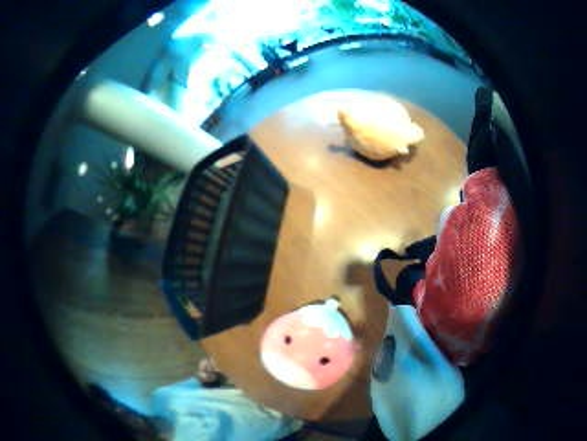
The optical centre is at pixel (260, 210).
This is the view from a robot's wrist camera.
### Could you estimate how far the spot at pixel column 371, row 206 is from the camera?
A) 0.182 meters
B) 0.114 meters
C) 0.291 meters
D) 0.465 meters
A) 0.182 meters

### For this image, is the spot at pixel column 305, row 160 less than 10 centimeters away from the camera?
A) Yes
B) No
B) No

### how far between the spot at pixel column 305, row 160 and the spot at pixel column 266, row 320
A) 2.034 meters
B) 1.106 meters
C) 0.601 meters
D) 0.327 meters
D) 0.327 meters

